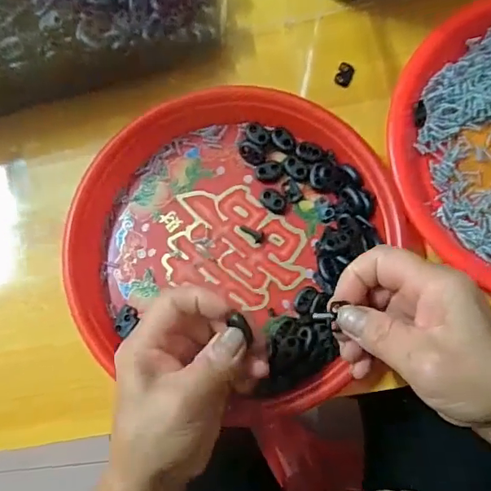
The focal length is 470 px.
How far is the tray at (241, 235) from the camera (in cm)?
34.3
